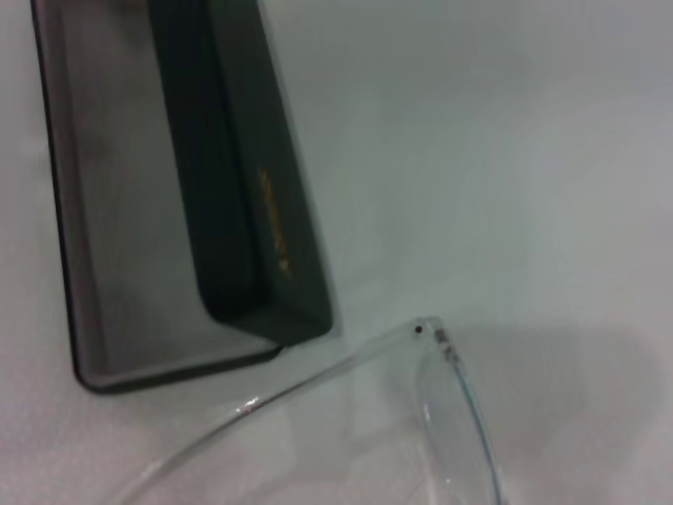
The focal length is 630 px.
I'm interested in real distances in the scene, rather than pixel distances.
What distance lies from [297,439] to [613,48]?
23.3cm

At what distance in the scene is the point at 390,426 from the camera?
0.739 feet

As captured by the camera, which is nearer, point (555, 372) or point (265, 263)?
point (265, 263)

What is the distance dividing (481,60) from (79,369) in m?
0.210

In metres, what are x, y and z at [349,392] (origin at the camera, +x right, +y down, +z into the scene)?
(0.002, 0.049, 0.227)

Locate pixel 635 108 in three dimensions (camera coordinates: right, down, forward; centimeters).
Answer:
(13.5, -6.7, 29.6)

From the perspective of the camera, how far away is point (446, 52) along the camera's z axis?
0.287m

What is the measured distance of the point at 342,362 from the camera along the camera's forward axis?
0.753ft

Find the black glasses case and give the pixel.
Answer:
(242, 200)

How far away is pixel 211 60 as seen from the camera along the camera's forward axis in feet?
0.554

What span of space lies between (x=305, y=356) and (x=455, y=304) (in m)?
0.061

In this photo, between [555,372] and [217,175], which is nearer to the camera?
[217,175]

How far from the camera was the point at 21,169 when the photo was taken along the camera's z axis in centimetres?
23.5

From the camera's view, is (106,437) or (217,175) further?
(106,437)

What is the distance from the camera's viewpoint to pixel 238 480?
0.692 feet

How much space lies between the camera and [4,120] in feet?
0.788

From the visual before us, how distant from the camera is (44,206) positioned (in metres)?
0.232

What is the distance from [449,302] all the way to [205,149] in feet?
0.395
